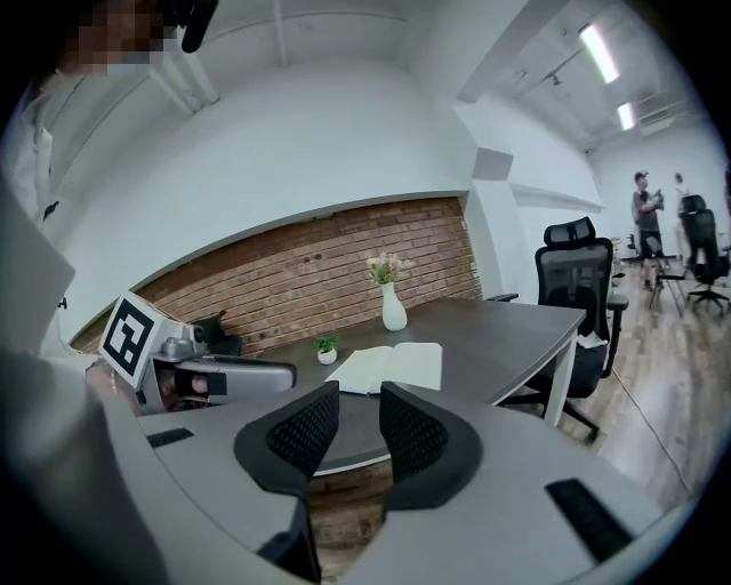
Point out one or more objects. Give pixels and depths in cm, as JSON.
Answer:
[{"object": "book", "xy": [393, 367], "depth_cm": 40.4}]

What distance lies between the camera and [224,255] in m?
0.86

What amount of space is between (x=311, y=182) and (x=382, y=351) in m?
0.90

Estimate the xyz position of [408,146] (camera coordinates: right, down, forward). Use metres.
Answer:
(0.292, -0.963, 0.873)

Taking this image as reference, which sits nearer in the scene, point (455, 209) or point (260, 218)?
point (260, 218)

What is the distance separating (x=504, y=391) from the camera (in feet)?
0.76

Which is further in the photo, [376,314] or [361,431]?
[376,314]

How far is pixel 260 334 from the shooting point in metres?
0.91

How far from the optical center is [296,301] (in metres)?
0.94

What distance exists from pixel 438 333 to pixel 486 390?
0.32m

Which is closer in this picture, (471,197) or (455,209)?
(471,197)

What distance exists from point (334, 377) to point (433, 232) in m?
1.05

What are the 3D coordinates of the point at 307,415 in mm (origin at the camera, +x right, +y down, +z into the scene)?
(-24, 52, 66)

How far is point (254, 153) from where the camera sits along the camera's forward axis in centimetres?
73.7

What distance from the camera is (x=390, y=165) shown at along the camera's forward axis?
86.0 cm

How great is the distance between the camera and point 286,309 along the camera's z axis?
933 millimetres

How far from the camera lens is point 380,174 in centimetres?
85.5

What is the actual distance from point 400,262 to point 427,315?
298 millimetres
